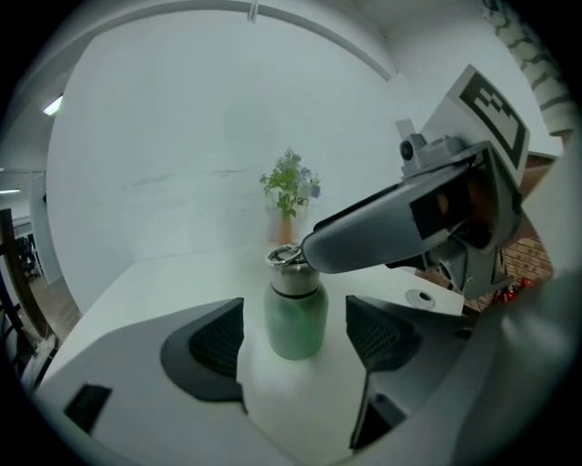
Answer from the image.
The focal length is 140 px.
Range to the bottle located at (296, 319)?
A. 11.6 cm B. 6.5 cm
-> A
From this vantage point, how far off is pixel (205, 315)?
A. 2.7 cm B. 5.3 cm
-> B
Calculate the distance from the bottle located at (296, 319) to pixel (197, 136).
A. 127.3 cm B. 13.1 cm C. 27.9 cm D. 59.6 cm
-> D
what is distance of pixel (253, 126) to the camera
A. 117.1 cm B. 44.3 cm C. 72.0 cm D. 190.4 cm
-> B
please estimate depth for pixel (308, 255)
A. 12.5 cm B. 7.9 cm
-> B
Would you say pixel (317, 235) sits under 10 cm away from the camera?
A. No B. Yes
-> B
